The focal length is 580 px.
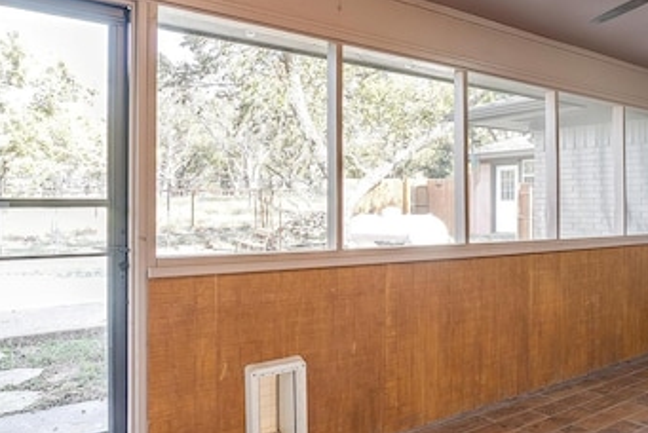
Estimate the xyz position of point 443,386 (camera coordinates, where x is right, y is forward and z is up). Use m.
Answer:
(0.75, 3.54, -1.05)

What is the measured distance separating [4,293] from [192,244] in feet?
2.43

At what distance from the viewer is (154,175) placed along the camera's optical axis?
2.70m

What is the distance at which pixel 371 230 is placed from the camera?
10.9 ft

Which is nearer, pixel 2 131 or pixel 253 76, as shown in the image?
pixel 2 131

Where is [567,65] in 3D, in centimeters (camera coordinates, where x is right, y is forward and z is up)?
(189, 426, 117)

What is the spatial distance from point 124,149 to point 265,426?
153cm

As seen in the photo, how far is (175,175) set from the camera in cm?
279

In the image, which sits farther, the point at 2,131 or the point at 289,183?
the point at 289,183

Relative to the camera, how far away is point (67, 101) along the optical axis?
2.60m

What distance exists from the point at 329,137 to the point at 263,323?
1034 mm

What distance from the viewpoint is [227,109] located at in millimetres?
2925

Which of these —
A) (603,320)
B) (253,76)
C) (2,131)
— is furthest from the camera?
(603,320)

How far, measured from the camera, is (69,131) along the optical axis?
2.60 m

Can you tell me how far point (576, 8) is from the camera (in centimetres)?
341

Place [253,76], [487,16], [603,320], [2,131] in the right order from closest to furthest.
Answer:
[2,131] < [253,76] < [487,16] < [603,320]

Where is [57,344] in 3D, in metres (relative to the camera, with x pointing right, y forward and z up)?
(-1.08, 2.60, -0.53)

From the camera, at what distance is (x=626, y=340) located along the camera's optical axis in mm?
4683

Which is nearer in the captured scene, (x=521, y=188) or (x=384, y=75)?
(x=384, y=75)

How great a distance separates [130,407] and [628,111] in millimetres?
4484

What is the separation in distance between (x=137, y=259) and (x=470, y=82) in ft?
7.62

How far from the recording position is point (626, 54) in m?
4.42

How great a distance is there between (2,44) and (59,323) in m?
1.14
